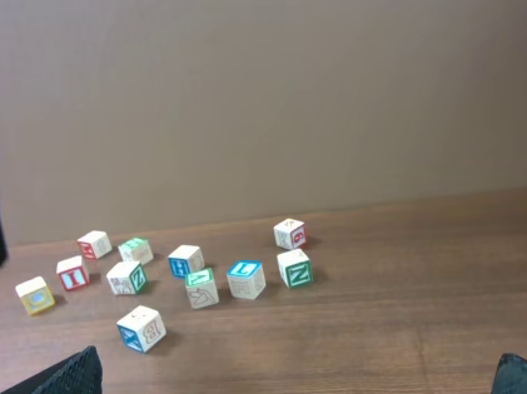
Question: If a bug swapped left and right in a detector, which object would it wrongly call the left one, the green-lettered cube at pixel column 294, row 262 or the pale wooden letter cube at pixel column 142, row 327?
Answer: The green-lettered cube.

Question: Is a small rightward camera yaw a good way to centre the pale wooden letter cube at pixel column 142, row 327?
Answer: No.

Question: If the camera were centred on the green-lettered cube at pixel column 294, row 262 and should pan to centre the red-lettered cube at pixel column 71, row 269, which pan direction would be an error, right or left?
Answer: Right.

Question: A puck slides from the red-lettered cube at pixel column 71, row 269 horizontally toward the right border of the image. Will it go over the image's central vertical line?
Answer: Yes.

